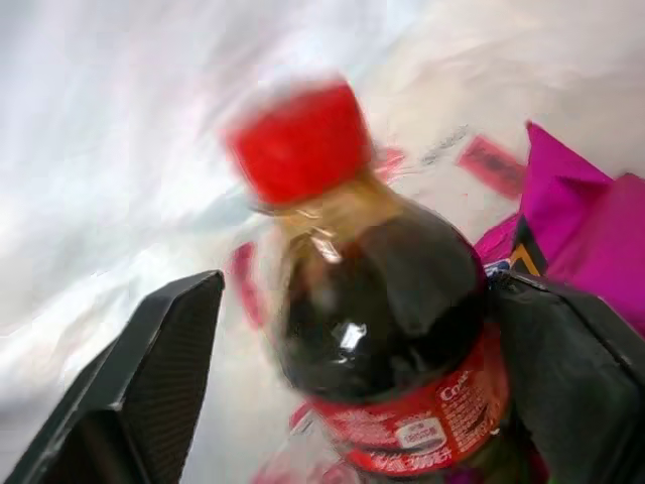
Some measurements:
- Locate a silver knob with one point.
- Not in view
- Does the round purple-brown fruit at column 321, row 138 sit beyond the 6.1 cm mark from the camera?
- Not in view
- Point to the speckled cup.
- Speckled cup not found
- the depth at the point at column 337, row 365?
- 8.7 cm
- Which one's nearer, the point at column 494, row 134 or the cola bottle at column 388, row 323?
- The cola bottle at column 388, row 323
